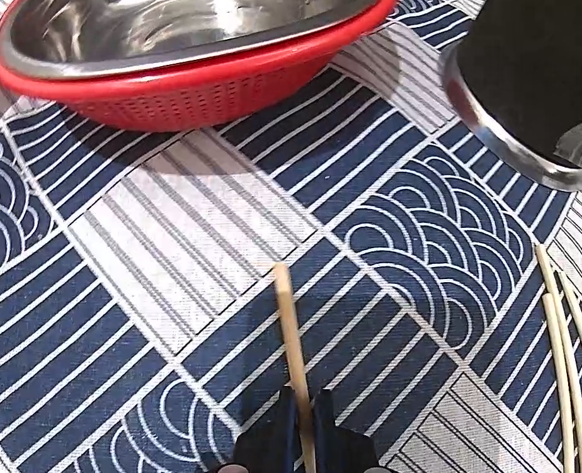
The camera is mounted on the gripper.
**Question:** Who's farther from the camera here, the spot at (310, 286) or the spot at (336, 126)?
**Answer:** The spot at (336, 126)

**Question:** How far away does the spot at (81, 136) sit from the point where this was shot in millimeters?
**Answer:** 160 mm

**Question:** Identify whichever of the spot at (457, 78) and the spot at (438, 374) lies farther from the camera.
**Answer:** The spot at (457, 78)

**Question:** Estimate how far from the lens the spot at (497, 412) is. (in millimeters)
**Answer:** 125 mm

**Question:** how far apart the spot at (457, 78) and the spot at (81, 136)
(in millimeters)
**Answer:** 192 mm

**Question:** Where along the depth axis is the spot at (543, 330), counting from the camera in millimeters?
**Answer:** 140 mm

